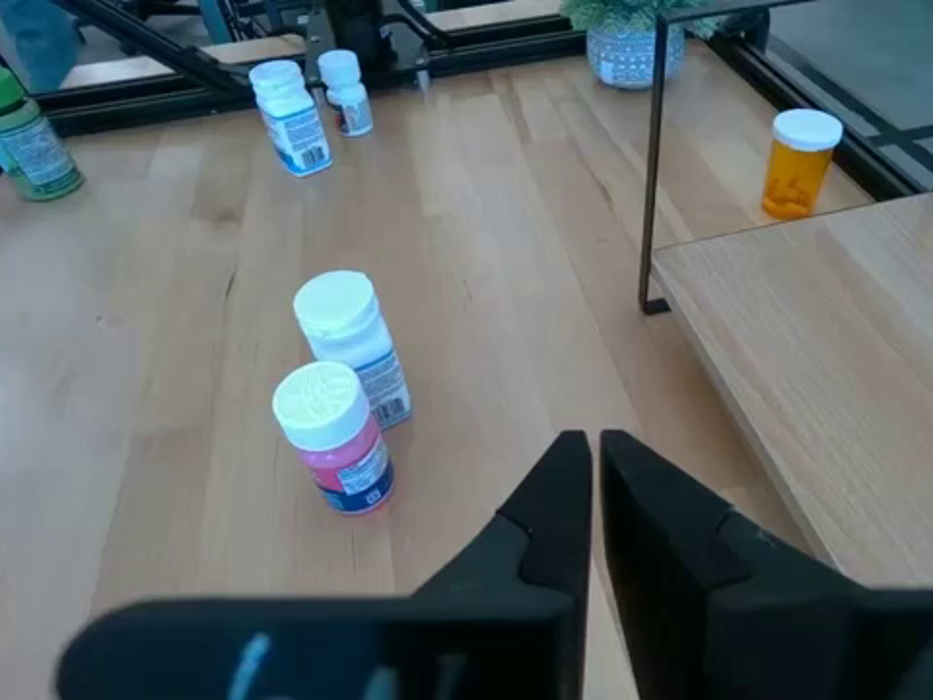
Compared with the jaws, the orange bottle is off to the right.
For the fingertips to be even with the orange bottle, the arm must advance 0.354 m.
